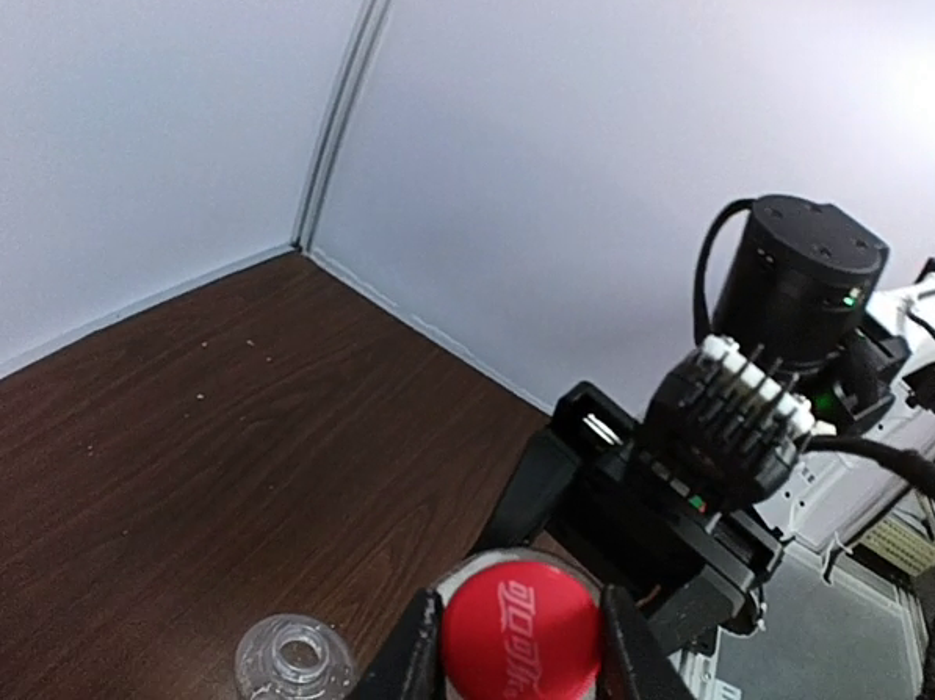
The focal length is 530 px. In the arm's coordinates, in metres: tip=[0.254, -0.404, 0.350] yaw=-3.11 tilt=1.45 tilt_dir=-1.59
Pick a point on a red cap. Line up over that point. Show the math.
Red cap: at (520, 625)
Spot straight below the gripper: (520, 613)
Gap right in the image ≈ -0.004 m
Gap up in the image ≈ -0.008 m
Image right, in the arm's axes = (cos(yaw), sin(yaw)) = (cos(-3.11), sin(-3.11)) = (-1.000, -0.032)
Image up, in the arm's axes = (-sin(yaw), cos(yaw)) = (0.032, -1.000)
Move = gap right × image right + gap up × image up = -0.004 × (-1.000, -0.032) + (-0.008) × (0.032, -1.000) = (0.004, 0.008) m
Target = tip + move = (0.254, -0.404) + (0.004, 0.008) = (0.258, -0.396) m
Length of the move = √(0.004² + 0.008²) = 0.009 m
Lined up before moving (within 0.02 m)? 0.009 < 0.02, so yes
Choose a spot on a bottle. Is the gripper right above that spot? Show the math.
Bottle: at (290, 656)
Spot straight below the gripper: (520, 613)
Gap right in the image ≈ -0.046 m
Gap up in the image ≈ 0.044 m, ignoring height (the point only appears below the landing spot because of the viewpoint)
Image right, in the arm's axes = (cos(yaw), sin(yaw)) = (cos(-3.11), sin(-3.11)) = (-1.000, -0.032)
Image up, in the arm's axes = (-sin(yaw), cos(yaw)) = (0.032, -1.000)
Move = gap right × image right + gap up × image up = -0.046 × (-1.000, -0.032) + 0.044 × (0.032, -1.000) = (0.047, -0.043) m
Target = tip + move = (0.254, -0.404) + (0.047, -0.043) = (0.301, -0.447) m
Length of the move = √(0.047² + (-0.043)²) = 0.064 m
Lined up (within 0.02 m)? 0.064 ≥ 0.02, so no
